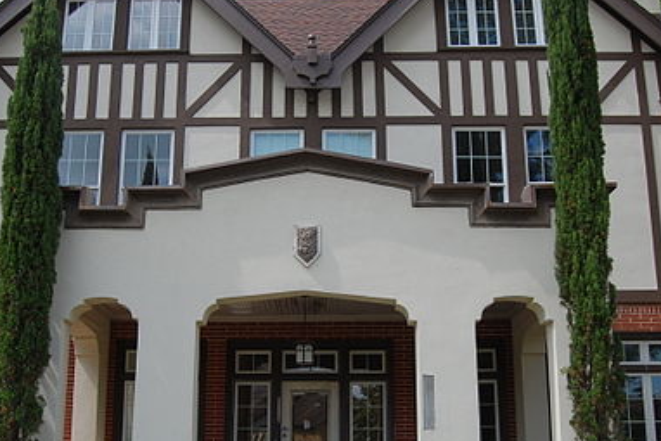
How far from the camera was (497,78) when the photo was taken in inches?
597

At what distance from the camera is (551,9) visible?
12111 millimetres

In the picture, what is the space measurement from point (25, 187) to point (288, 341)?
5.57 meters

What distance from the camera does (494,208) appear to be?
11437mm

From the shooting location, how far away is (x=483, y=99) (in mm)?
15045

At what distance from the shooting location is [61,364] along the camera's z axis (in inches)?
437

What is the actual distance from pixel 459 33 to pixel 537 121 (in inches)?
80.8

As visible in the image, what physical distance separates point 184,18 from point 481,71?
520 centimetres

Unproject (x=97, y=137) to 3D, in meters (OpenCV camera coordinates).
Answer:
(-3.95, -1.41, 14.83)

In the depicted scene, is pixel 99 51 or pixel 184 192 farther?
pixel 99 51

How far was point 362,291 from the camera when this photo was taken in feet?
37.1

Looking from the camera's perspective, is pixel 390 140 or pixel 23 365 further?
pixel 390 140

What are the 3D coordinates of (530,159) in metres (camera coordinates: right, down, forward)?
(3.31, -1.00, 14.81)

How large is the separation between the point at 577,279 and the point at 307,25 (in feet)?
29.5

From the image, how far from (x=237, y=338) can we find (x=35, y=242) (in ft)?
15.9

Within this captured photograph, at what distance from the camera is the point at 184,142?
1469 centimetres

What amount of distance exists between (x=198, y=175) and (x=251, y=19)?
4.22m

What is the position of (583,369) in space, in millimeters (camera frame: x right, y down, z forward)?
(3098, 1824, 10809)

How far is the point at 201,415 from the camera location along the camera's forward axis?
14715 mm

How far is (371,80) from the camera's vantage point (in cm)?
1502

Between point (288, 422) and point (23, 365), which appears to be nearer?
point (23, 365)
